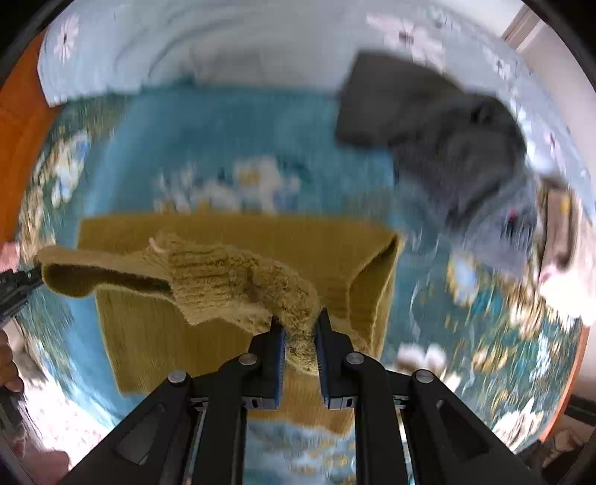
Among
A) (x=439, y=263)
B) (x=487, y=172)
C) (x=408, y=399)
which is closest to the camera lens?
(x=408, y=399)

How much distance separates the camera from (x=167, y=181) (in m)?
0.335

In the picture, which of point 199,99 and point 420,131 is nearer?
point 420,131

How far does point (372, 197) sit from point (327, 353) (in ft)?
0.770

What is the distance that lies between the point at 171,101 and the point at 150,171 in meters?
0.154

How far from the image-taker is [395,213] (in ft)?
0.868

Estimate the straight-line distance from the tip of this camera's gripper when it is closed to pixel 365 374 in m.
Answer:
0.066

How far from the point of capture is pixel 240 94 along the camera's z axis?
0.311 meters

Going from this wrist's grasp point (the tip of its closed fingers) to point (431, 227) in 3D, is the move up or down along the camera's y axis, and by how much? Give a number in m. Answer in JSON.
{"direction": "up", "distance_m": 0.070}

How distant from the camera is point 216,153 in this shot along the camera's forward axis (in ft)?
1.077

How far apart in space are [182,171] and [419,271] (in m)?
0.390

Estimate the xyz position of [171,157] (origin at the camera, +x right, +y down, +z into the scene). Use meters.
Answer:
(-0.228, -0.176, 0.342)

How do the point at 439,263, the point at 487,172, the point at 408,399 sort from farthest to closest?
the point at 439,263
the point at 487,172
the point at 408,399

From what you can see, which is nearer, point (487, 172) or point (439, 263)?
point (487, 172)

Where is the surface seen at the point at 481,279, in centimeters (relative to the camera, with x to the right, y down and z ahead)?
(24.4, 3.2, 23.3)

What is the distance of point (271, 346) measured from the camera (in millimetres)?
88

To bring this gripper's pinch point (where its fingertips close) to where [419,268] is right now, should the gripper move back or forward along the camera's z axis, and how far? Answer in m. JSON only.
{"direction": "forward", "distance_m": 0.124}

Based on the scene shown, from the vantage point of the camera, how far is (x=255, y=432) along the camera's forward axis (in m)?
0.261

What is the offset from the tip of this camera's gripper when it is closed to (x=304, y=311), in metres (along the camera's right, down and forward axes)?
(0.002, -0.010, -0.025)

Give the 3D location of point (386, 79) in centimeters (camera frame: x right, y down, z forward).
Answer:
(12.3, -24.6, 23.4)

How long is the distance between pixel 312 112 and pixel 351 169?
11.3 centimetres

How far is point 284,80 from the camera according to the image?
0.291m

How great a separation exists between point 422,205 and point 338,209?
111 mm

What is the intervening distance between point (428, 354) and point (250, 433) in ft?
0.906

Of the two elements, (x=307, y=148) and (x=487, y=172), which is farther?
(x=307, y=148)

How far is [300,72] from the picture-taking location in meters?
0.282

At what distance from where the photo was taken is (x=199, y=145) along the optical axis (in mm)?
337
